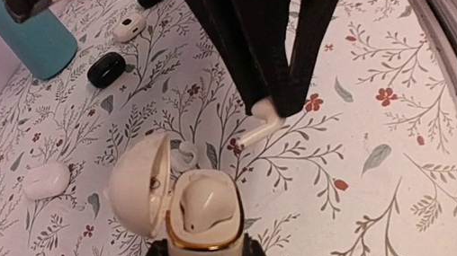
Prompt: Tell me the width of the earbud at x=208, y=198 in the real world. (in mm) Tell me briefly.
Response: Approximately 15 millimeters.

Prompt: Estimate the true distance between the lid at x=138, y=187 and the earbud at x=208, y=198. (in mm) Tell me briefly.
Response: Looks like 19 millimeters.

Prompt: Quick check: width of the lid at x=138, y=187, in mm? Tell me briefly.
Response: Somewhere near 16 millimeters.

